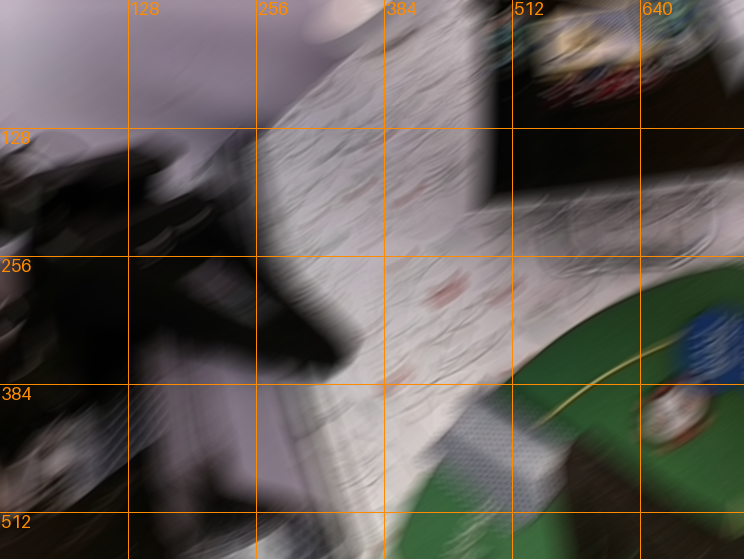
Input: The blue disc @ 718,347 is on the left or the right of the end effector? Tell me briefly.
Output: Right for the blue disc @ 718,347.
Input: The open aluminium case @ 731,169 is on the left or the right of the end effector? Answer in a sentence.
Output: I'd say right.
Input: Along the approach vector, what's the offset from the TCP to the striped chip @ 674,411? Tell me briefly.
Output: Something like 7.5 cm.
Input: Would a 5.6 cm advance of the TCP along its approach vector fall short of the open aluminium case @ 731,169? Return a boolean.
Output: true
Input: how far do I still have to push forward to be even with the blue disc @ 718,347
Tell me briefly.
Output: 8.7 cm or so.
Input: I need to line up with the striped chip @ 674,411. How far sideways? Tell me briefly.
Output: Should be 17.3 cm right.
